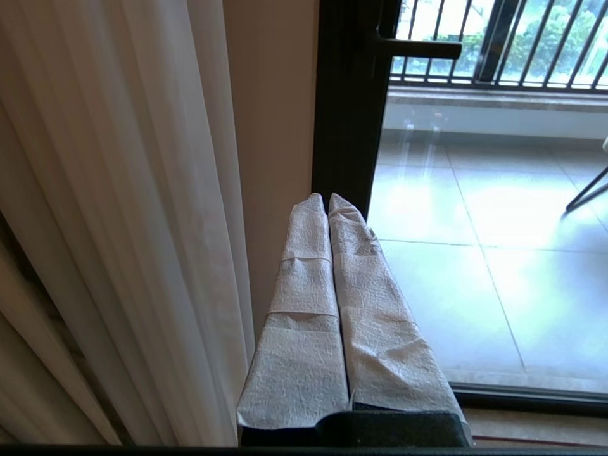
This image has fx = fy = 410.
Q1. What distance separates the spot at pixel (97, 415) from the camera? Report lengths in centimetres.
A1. 73.5 cm

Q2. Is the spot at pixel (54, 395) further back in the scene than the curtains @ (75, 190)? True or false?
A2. true

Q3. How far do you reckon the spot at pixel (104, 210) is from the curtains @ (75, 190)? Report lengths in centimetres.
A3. 3.9 cm

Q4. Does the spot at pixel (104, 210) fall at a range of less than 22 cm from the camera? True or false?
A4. false

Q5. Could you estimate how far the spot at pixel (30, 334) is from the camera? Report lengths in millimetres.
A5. 567 mm

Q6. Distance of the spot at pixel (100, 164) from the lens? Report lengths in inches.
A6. 16.0 in

